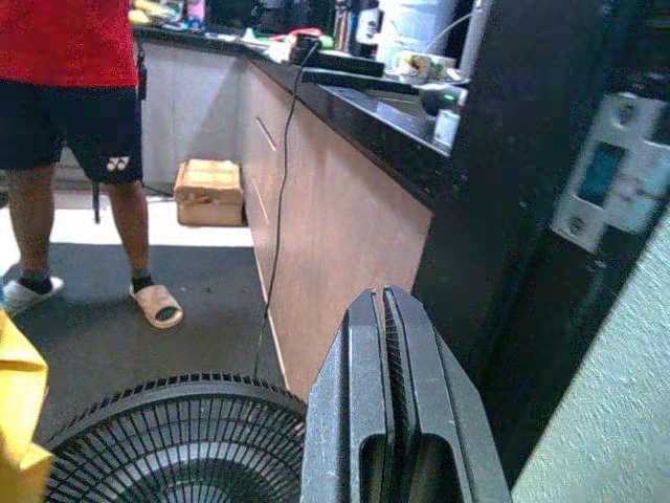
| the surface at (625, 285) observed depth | 0.22 m. |
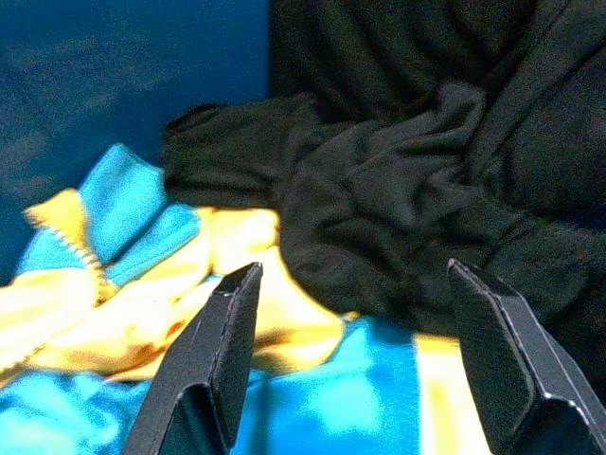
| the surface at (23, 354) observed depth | 0.14 m. |
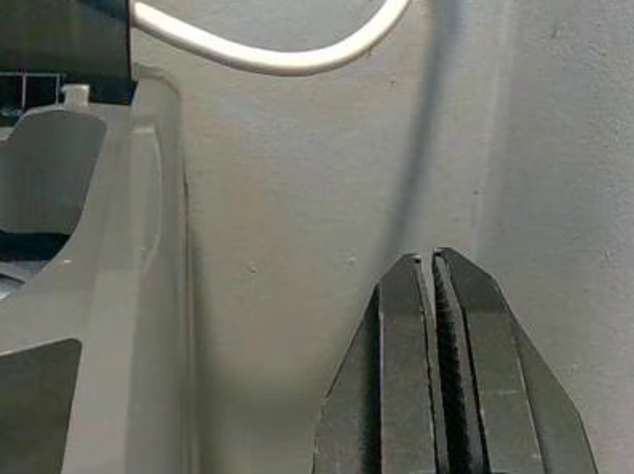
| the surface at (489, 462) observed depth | 0.07 m. |
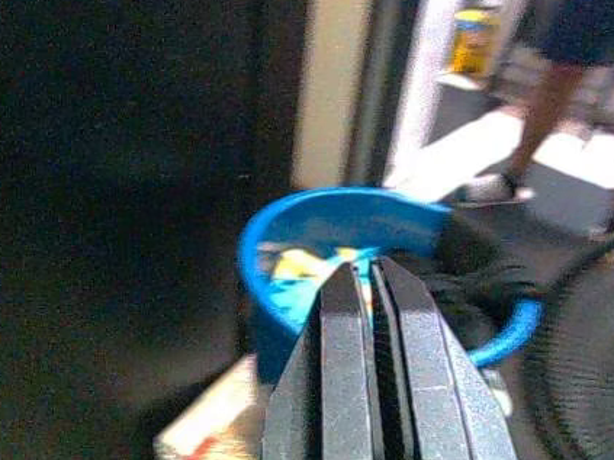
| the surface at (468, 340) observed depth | 0.60 m. |
